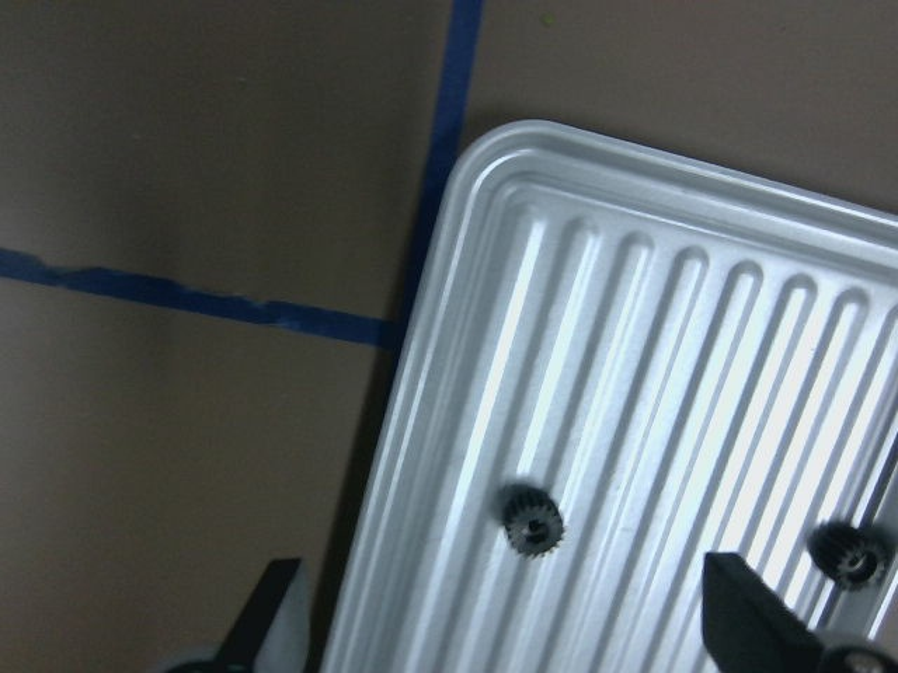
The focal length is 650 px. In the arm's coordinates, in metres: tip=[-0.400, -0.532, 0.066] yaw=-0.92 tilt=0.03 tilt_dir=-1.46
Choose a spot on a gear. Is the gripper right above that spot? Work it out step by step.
Gear: at (531, 518)
Spot straight below the gripper: (477, 464)
Gap right in the image ≈ 0.018 m
Gap up in the image ≈ -0.016 m
Image right, in the arm's axes = (cos(yaw), sin(yaw)) = (cos(-0.92), sin(-0.92)) = (0.606, -0.796)
Image up, in the arm's axes = (-sin(yaw), cos(yaw)) = (0.796, 0.606)
Move = gap right × image right + gap up × image up = 0.018 × (0.606, -0.796) + (-0.016) × (0.796, 0.606) = (-0.002, -0.024) m
New position = tip + move = (-0.400, -0.532) + (-0.002, -0.024) = (-0.402, -0.556) m
Distance to move = √((-0.002)² + (-0.024)²) = 0.024 m
Lined up (within 0.02 m)? 0.024 ≥ 0.02, so no
